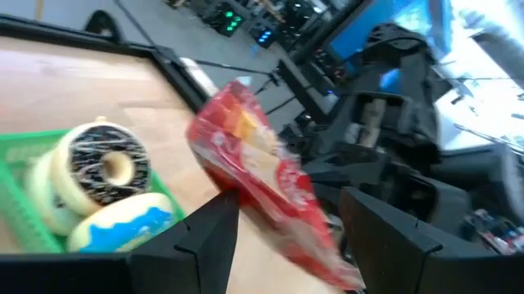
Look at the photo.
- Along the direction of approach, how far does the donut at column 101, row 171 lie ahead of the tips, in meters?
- Approx. 0.098 m.
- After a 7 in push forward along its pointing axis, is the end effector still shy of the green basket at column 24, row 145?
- No.
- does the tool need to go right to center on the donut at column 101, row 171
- No.
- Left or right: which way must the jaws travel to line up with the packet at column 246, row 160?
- Left.
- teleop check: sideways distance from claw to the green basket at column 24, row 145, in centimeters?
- Left 19.8 cm.
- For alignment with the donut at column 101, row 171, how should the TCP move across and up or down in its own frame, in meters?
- Left 0.142 m, down 0.034 m.
